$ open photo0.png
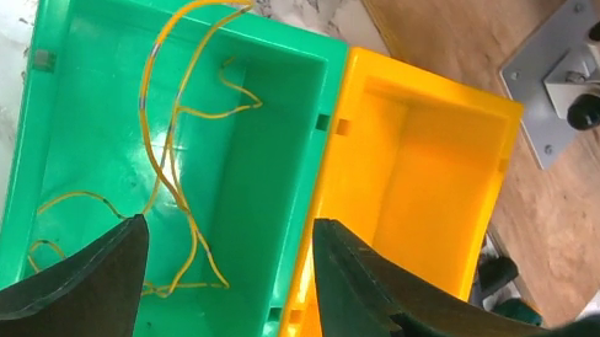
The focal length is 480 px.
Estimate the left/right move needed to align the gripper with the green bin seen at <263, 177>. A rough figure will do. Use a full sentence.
The side-to-side move that centers the gripper on the green bin seen at <263, 177> is 11 mm to the right.
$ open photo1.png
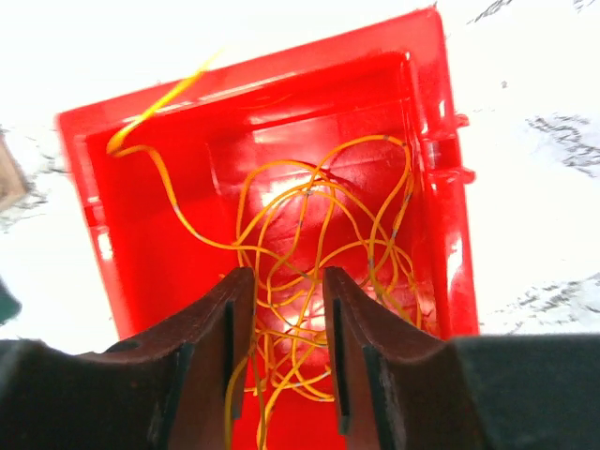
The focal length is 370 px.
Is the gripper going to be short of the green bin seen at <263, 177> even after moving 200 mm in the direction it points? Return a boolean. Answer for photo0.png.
False
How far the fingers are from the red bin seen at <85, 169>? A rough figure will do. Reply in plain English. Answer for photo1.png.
Straight-line range from the fingertips to the red bin seen at <85, 169>: 81 mm.
